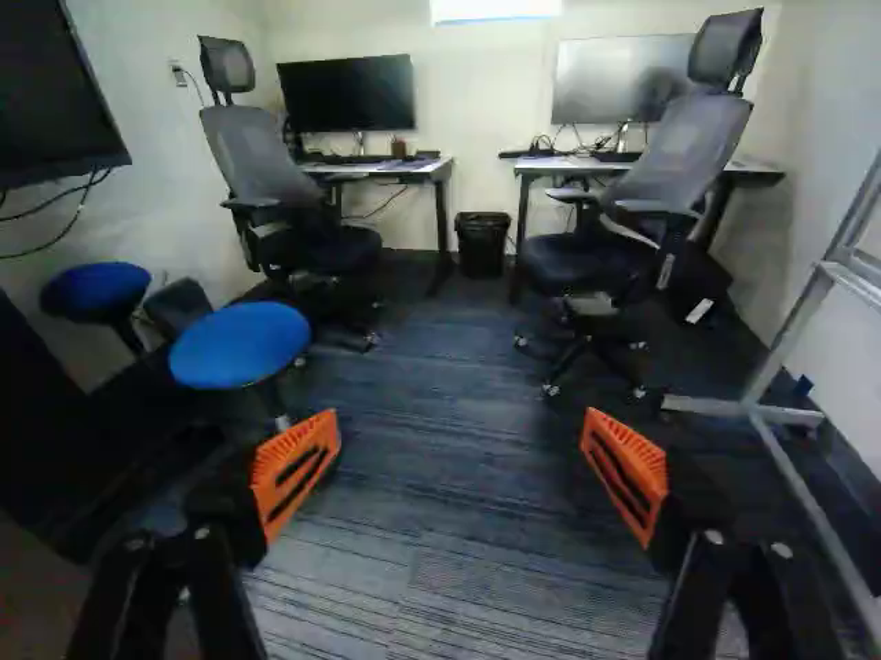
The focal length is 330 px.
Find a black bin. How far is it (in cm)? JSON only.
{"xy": [482, 233], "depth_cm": 218.5}
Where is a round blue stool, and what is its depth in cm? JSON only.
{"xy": [240, 347], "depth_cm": 79.9}
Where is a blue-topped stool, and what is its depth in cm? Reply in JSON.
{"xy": [102, 294], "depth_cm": 107.7}
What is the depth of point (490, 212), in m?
2.301
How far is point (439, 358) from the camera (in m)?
1.622
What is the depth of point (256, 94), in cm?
196.4
